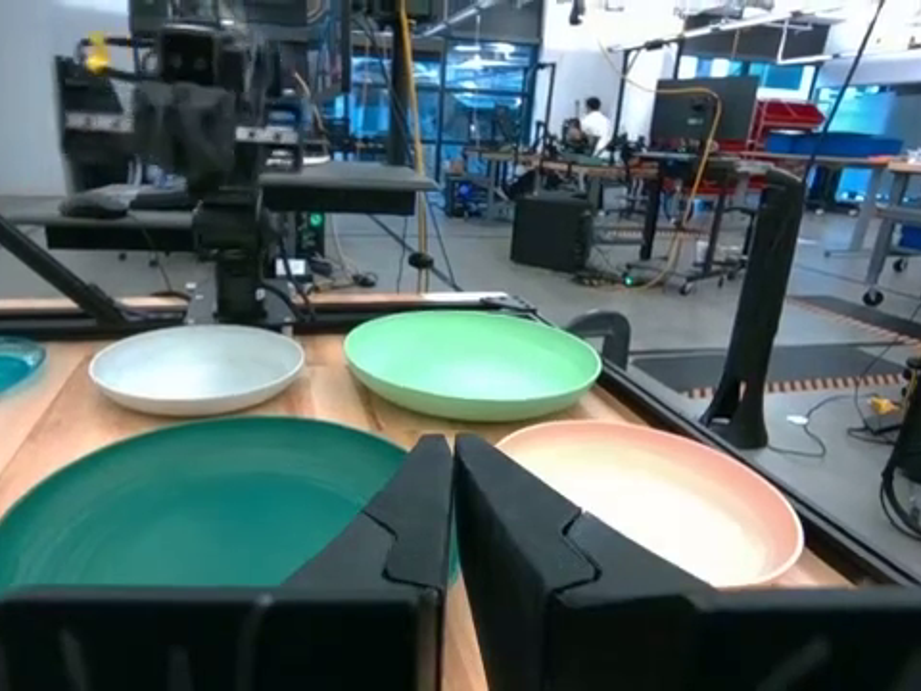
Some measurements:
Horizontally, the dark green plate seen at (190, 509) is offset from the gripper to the left.
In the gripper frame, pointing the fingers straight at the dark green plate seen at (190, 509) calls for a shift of 0.15m left and 0.18m down.
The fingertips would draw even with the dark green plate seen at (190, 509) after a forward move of 0.24m.
